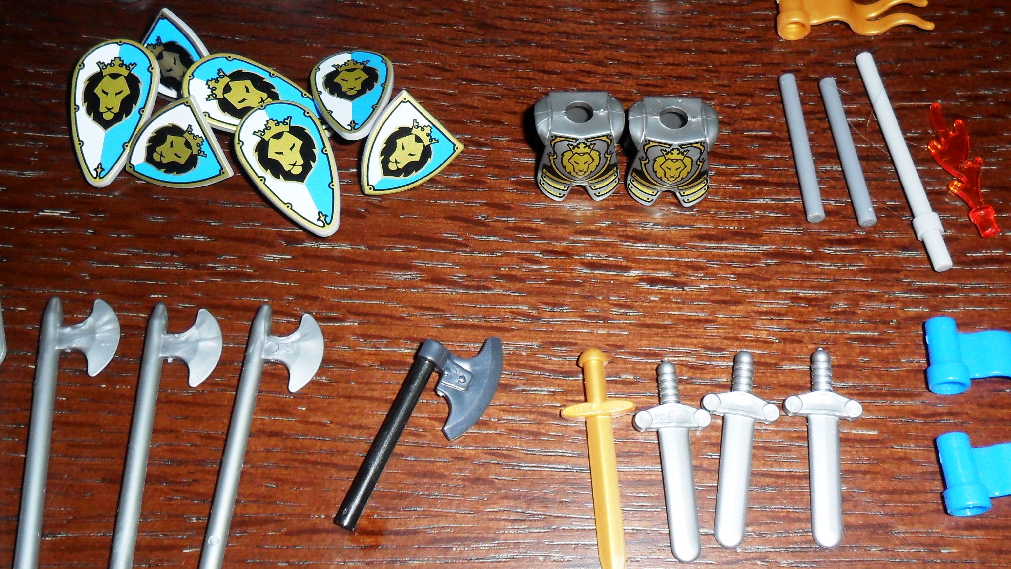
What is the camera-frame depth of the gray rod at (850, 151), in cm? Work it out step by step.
Edge pixels: (824, 78), (868, 226)
True size across the view ≈ 3.0 cm
Size in pixels = √((868 − 824)² + (226 − 78)²) = 154 px
Focal length ≈ 1020 px
Distance = focal length × true size ÷ size in pixels = 1020 × 3.0 ÷ 154 = 19.9 cm
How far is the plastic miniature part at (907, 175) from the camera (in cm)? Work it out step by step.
Edge pixels: (857, 55), (945, 270)
True size across the view ≈ 4.3 cm
Size in pixels = √((945 − 857)² + (270 − 55)²) = 232 px
Distance = focal length × true size ÷ size in pixels = 1020 × 4.3 ÷ 232 = 18.9 cm
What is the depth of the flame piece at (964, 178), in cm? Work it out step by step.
Edge pixels: (930, 105), (996, 234)
True size across the view ≈ 2.8 cm
Size in pixels = √((996 − 930)² + (234 − 105)²) = 145 px
Distance = focal length × true size ÷ size in pixels = 1020 × 2.8 ÷ 145 = 19.7 cm
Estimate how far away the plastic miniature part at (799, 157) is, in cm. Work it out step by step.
Edge pixels: (785, 73), (816, 223)
True size across the view ≈ 2.9 cm
Size in pixels = √((816 − 785)² + (223 − 73)²) = 153 px
Distance = focal length × true size ÷ size in pixels = 1020 × 2.9 ÷ 153 = 19.3 cm
